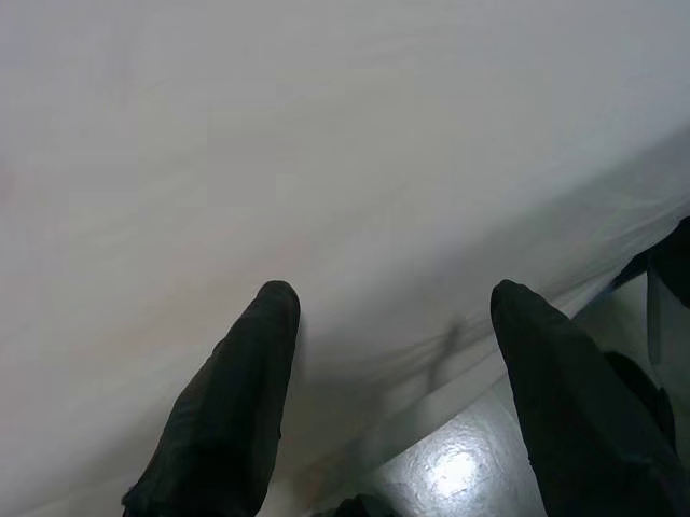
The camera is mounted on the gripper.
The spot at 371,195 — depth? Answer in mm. 140 mm
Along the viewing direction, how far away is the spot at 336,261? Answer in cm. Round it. 13 cm
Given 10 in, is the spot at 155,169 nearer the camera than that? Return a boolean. True
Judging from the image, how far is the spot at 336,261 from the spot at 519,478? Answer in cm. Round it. 56 cm
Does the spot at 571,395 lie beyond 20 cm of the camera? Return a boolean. False
